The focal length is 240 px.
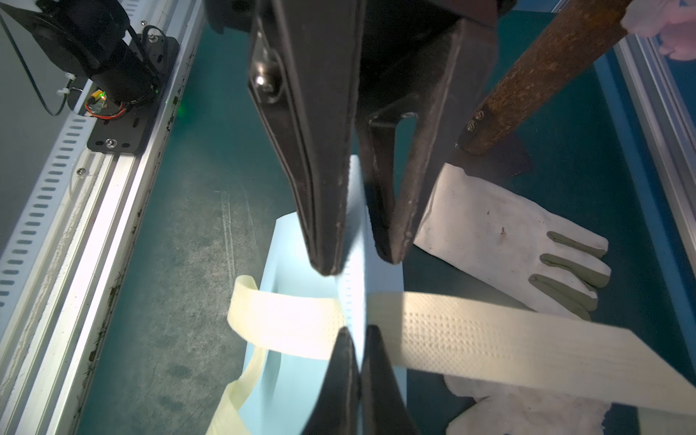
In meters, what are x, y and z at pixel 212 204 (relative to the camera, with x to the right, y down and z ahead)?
(-0.188, 0.001, 0.339)

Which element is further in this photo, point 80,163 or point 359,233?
point 80,163

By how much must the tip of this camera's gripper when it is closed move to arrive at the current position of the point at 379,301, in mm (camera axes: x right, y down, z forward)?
(11, -17, -5)

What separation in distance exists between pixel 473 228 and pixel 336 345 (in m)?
0.314

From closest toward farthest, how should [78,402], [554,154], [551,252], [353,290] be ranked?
[353,290] < [78,402] < [551,252] < [554,154]

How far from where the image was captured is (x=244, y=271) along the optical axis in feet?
1.029

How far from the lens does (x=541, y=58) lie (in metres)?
0.236

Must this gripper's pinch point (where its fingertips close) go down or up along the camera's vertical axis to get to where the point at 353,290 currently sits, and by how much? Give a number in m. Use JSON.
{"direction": "up", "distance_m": 0.021}

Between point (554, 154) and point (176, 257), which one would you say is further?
point (554, 154)

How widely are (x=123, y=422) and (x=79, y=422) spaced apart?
44mm

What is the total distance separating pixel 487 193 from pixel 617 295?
215 mm

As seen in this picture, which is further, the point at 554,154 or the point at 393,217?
the point at 554,154

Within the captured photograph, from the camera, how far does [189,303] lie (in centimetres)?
29.9

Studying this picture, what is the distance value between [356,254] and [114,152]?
0.425 meters

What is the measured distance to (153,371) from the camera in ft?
0.907

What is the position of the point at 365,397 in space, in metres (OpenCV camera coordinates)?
(0.005, 0.047, 0.064)

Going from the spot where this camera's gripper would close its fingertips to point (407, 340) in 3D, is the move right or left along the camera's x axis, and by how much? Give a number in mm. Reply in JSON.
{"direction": "right", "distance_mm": 20}

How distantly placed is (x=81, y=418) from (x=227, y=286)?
0.596ft

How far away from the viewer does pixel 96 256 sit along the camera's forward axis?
0.309 metres

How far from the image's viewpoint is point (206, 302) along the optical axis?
0.300 meters

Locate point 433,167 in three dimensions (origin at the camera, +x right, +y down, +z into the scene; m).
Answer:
(0.027, -0.011, 0.079)

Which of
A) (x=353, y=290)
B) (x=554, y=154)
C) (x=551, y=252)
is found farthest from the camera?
(x=554, y=154)

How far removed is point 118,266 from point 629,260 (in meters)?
0.696

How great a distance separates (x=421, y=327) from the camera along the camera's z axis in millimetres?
86

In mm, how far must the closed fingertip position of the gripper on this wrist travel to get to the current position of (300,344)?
19

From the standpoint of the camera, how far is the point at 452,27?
67 millimetres

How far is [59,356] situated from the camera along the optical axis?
0.274 meters
